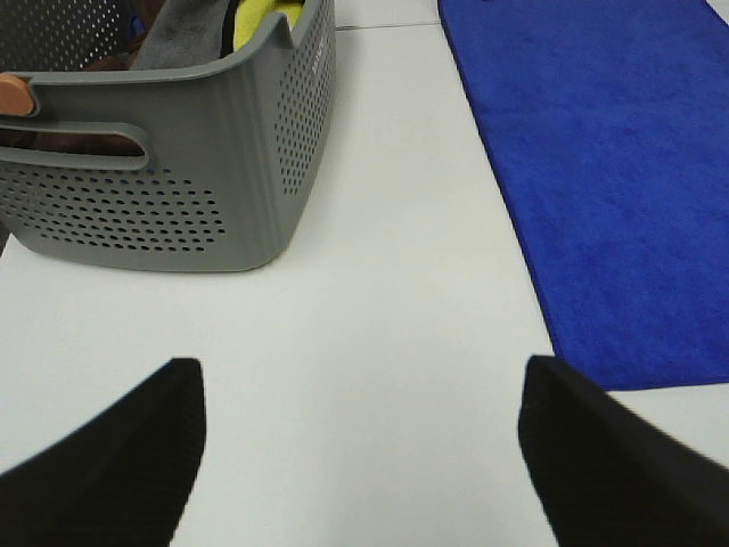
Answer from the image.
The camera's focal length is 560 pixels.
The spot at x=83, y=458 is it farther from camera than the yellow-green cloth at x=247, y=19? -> no
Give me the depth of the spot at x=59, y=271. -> about 47 centimetres
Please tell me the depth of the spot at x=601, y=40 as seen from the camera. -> about 66 centimetres
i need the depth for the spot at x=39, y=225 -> about 44 centimetres
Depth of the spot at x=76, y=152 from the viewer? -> about 37 centimetres
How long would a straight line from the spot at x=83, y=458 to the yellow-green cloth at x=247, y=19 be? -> about 44 centimetres
